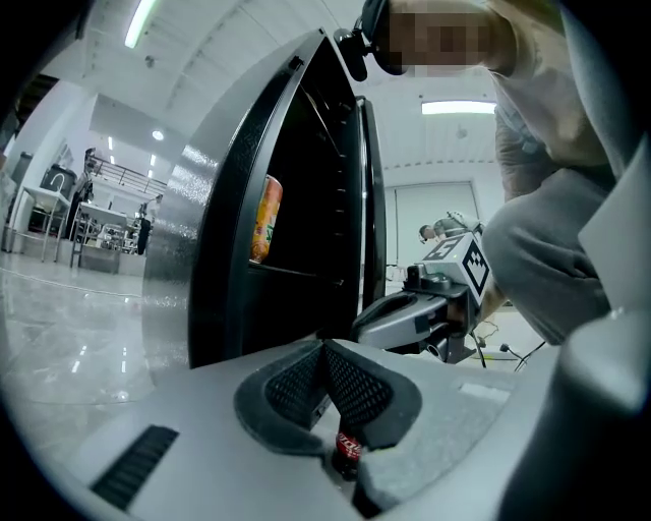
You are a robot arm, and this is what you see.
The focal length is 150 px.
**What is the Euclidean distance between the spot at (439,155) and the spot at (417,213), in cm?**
129.9cm

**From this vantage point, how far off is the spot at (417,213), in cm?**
291.3cm

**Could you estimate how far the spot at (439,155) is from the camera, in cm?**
228.9cm

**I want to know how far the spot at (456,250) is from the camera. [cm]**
14.5cm

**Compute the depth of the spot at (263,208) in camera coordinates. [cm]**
17.3cm

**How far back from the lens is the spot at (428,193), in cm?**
281.4cm

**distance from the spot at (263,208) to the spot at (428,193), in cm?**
377.7cm

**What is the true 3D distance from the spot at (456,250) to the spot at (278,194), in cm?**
22.8cm

